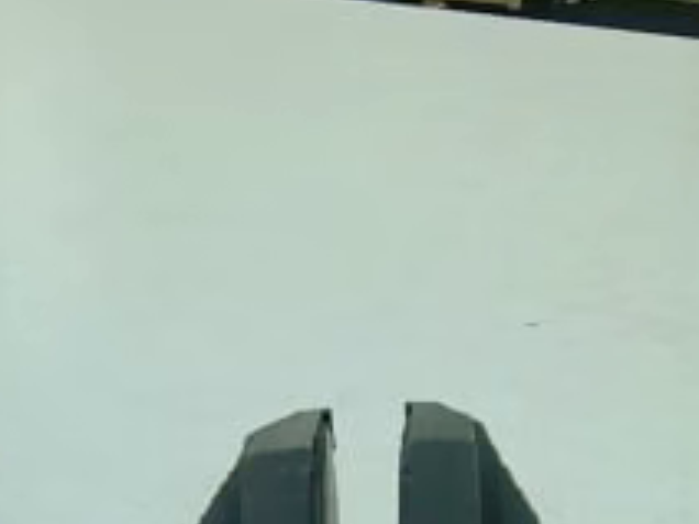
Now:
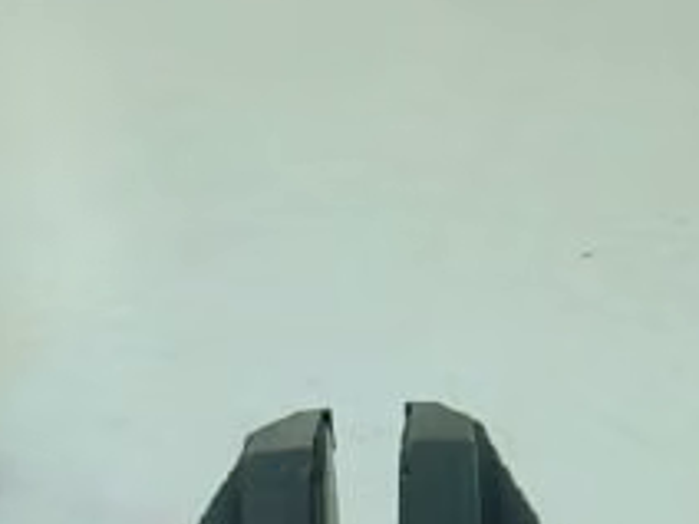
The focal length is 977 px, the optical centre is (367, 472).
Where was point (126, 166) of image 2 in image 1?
[104, 191]
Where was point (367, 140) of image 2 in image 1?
[338, 180]
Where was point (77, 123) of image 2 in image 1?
[56, 137]
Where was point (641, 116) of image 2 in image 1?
[597, 176]
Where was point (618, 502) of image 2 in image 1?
out of view
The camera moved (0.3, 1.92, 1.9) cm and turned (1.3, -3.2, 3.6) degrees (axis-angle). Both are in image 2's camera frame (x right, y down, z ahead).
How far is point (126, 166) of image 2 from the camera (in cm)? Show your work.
In image 1: (104, 191)
Lens distortion: small
With the camera's turn undone = (104, 191) rotated by (-1.3, 3.2, -3.6) degrees = (147, 234)
Shift in y = 234 - 166 = 68 px
Pixels from centre = 234 - 472 = -238 px
Depth = (focal length * move down - pixels from centre * move ahead) / shift = (977 * 1.92 - (-238) * 1.9) / 68 = (1875.84 - (-452.2)) / 68 = 2328.04 / 68 = 34.2 cm
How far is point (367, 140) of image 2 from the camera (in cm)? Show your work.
In image 1: (338, 180)
Lens distortion: small
With the camera's turn undone = (338, 180) rotated by (-1.3, 3.2, -3.6) degrees = (375, 205)
Shift in y = 205 - 140 = 65 px
Pixels from centre = 205 - 472 = -267 px
Depth = (focal length * move down - pixels from centre * move ahead) / shift = (977 * 1.92 - (-267) * 1.9) / 65 = (1875.84 - (-507.3)) / 65 = 2383.14 / 65 = 36.7 cm
